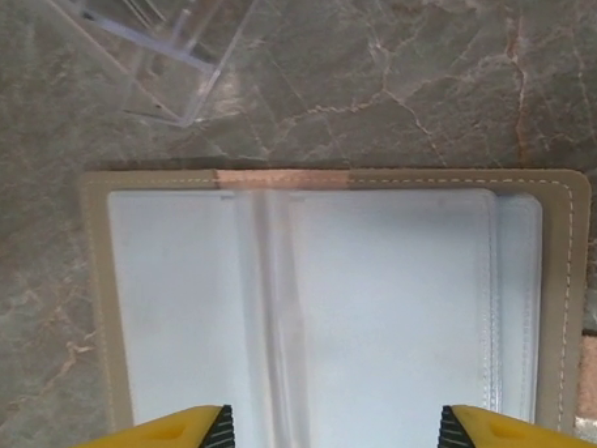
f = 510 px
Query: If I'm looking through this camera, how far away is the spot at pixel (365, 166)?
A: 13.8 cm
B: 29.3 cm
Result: A
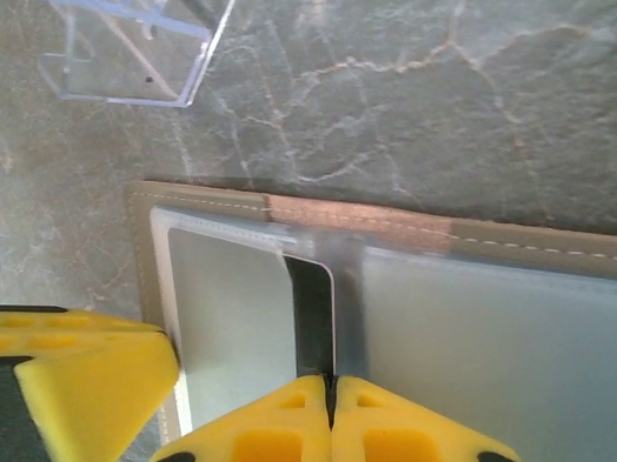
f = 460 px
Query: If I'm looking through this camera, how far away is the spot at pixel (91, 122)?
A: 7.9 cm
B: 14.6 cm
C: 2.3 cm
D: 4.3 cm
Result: B
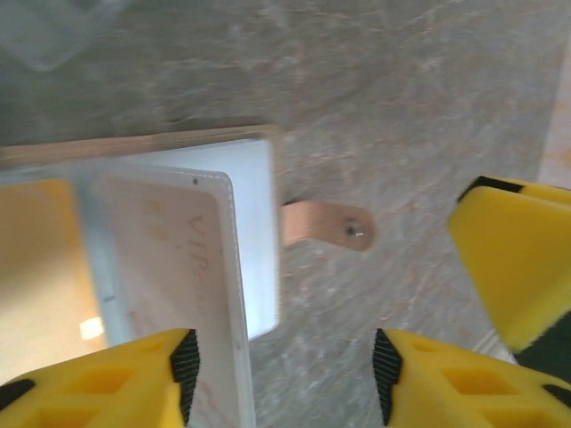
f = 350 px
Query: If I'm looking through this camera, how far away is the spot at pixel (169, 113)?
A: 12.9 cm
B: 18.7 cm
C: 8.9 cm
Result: A
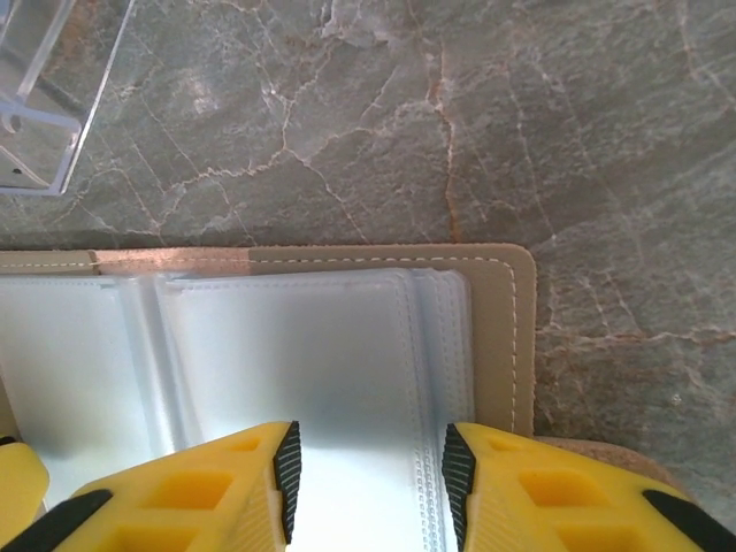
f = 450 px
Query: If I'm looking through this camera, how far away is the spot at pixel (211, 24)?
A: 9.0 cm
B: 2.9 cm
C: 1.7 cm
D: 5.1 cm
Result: A
